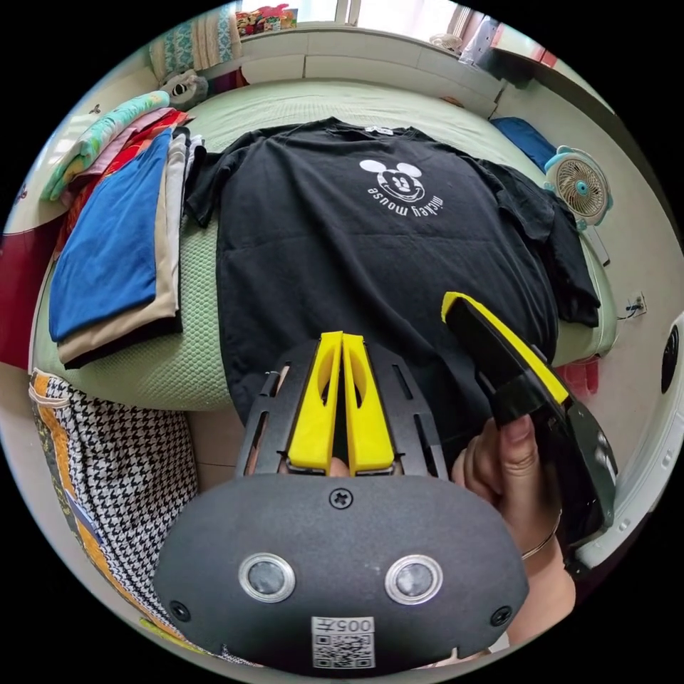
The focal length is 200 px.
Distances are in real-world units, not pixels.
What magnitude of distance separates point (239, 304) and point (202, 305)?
53 millimetres

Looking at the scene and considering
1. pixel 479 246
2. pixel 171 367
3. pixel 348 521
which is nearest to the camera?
pixel 348 521

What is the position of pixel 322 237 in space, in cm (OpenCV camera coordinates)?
(-2.7, -13.1, 21.9)

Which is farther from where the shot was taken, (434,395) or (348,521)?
(434,395)

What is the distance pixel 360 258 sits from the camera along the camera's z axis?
219 millimetres

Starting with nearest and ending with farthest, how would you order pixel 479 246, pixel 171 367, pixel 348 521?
pixel 348 521 < pixel 171 367 < pixel 479 246

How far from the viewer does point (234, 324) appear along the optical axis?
20.4 centimetres

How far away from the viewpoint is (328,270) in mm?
215

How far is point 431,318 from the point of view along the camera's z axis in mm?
215

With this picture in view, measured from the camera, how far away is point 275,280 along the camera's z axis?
0.692 ft

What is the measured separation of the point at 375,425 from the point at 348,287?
0.169m

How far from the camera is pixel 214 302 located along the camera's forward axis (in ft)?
0.672

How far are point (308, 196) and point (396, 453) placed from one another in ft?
0.972

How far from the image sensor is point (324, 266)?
0.706 ft

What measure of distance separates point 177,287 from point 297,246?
15.5 cm

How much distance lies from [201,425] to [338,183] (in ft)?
2.623

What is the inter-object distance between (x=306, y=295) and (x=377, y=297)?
77 millimetres

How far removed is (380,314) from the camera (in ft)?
0.682

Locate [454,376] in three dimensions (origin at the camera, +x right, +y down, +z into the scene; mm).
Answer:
(121, 33, 201)

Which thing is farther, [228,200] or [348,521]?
[228,200]

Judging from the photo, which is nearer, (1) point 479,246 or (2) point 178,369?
(2) point 178,369

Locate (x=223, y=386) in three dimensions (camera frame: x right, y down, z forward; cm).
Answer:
(-14.6, 4.8, 21.0)

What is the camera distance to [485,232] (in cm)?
25.0
